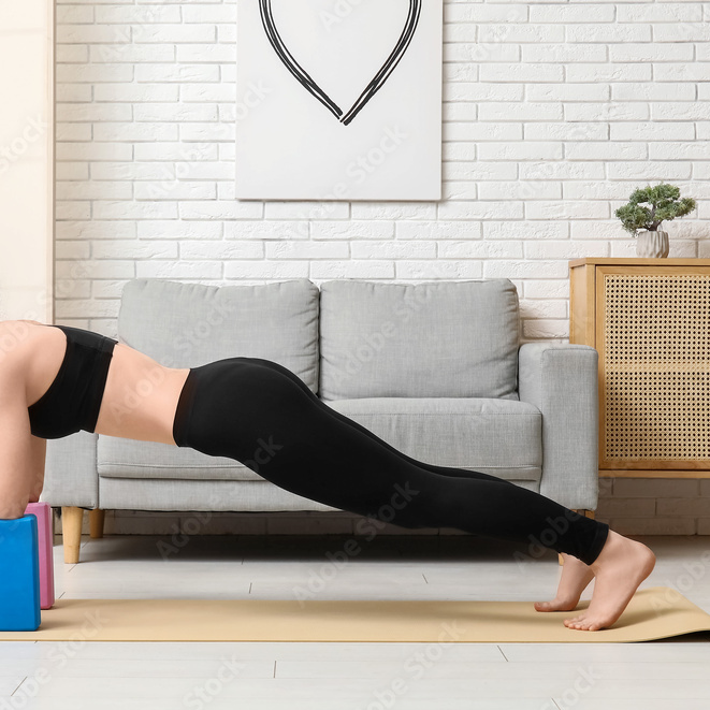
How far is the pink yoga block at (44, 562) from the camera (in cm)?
208.2
